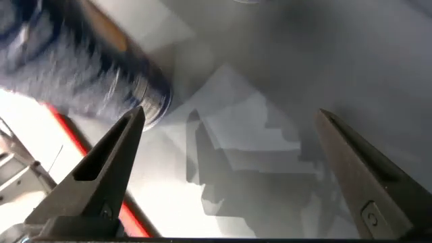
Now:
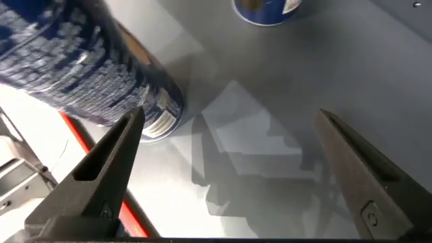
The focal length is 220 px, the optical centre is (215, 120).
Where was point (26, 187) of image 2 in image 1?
[18, 183]
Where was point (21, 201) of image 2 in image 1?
[13, 196]
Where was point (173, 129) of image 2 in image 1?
[159, 118]
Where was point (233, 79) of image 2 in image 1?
[223, 64]
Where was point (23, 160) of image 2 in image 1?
[13, 154]
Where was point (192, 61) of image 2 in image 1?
[178, 46]
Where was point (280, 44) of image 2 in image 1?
[270, 25]
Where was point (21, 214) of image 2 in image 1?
[14, 210]
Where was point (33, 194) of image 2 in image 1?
[25, 188]
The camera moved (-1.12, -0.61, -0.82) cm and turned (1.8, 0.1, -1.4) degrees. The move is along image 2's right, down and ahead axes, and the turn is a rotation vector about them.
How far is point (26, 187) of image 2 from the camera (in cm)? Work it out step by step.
Match in image 1: (18, 183)
Lens distortion: small
Corrected for the turn = (18, 183) rotated by (-1.8, -0.1, 1.4) degrees = (14, 186)
Shift in x = 14 − 26 = -12 px
Pixels from centre = 14 − 215 = -201 px
Depth = (focal length × move right − pixels from centre × move ahead) ÷ shift = (220 × (-1.12) − (-201) × (-0.82)) ÷ (-12) = (-246.4 − 164.82) ÷ (-12) = -411.22 ÷ (-12) = 34.3 cm
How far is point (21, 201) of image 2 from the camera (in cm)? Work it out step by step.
Match in image 1: (13, 196)
Lens distortion: small
Corrected for the turn = (13, 196) rotated by (-1.8, -0.1, 1.4) degrees = (8, 199)
Shift in x = 8 − 21 = -13 px
Pixels from centre = 8 − 215 = -207 px
Depth = (focal length × move right − pixels from centre × move ahead) ÷ shift = (220 × (-1.12) − (-207) × (-0.82)) ÷ (-13) = (-246.4 − 169.74) ÷ (-13) = -416.14 ÷ (-13) = 32.0 cm
